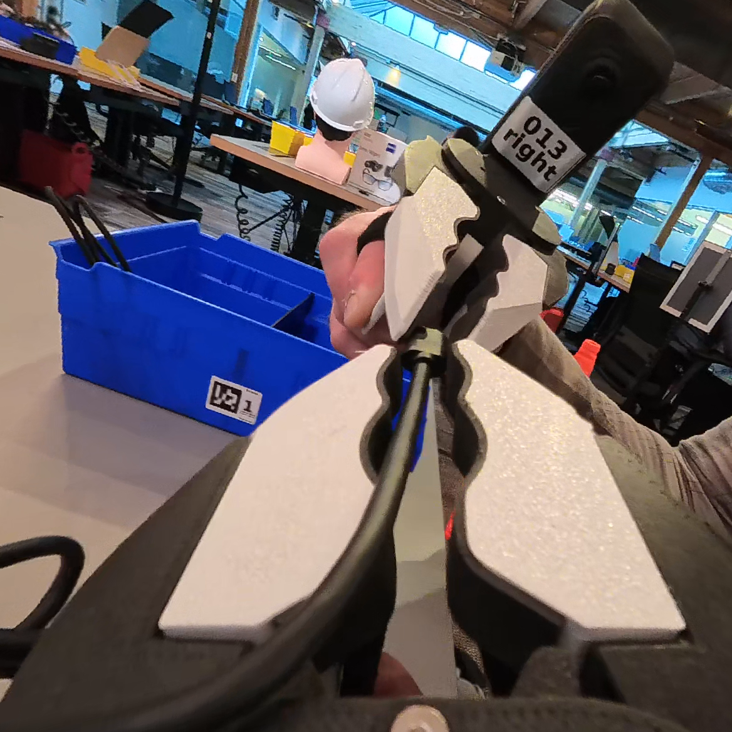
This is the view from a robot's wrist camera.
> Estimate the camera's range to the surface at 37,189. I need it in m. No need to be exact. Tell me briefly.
3.22 metres or so.
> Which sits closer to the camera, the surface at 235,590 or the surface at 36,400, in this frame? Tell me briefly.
The surface at 235,590 is nearer the lens.
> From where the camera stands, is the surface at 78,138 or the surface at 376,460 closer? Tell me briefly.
The surface at 376,460 is closer.
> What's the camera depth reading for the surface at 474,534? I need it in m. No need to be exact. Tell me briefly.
Depth: 0.07 metres.
